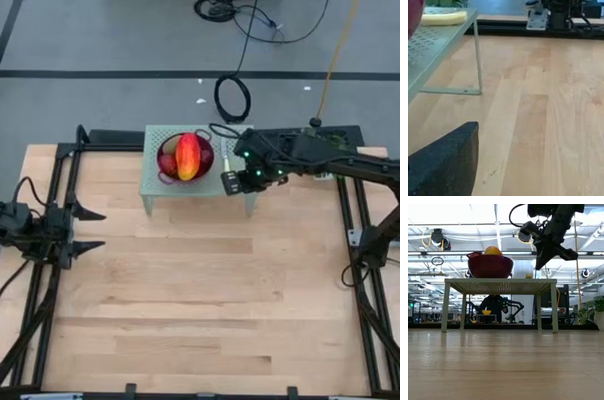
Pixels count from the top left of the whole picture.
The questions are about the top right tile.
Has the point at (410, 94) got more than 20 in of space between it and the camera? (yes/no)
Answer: no
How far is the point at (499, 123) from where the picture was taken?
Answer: The camera is 472 mm from the point at (499, 123).
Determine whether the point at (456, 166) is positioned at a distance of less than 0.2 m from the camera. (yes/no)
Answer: yes
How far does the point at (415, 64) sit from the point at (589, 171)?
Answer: Roughly 242 mm.
